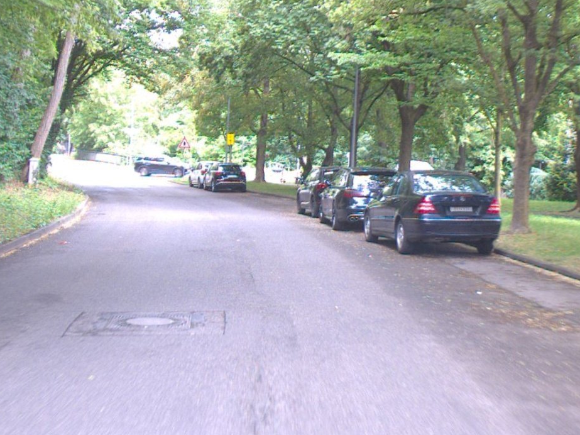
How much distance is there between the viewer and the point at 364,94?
4617cm

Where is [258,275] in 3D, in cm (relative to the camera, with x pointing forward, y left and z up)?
(1423, 43, -76)

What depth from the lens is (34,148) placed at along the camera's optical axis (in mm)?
36596

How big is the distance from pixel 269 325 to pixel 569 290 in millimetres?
4679

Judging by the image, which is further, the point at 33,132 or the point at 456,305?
the point at 33,132

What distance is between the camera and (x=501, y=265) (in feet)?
51.7

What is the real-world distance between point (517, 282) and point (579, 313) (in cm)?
251

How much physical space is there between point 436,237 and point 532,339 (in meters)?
8.08

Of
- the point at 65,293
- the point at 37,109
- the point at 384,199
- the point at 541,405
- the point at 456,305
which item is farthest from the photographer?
the point at 37,109

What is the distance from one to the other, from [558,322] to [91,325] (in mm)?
4514

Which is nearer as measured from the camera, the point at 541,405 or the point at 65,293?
the point at 541,405

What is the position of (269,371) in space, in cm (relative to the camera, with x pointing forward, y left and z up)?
(771, 15, -110)

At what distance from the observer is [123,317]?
10.2m

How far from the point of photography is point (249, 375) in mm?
7496

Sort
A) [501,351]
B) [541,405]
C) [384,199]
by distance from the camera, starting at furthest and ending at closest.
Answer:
[384,199]
[501,351]
[541,405]

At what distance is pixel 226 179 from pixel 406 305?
42.9 m

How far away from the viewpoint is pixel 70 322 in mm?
9796

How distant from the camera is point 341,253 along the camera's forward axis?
17.9 meters

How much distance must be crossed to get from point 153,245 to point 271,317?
381 inches

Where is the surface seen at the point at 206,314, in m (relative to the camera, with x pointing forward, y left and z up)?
(10.36, 0.84, -0.93)

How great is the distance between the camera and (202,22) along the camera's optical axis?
169ft

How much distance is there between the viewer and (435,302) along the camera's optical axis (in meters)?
11.4

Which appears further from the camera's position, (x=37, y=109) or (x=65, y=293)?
(x=37, y=109)
